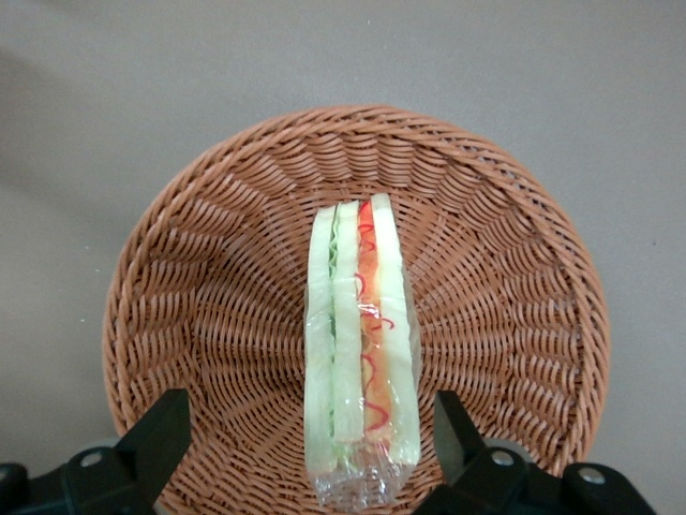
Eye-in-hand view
Distance from the claw tips to the wedge-shaped sandwich at [359, 354] is estimated at 25 millimeters.
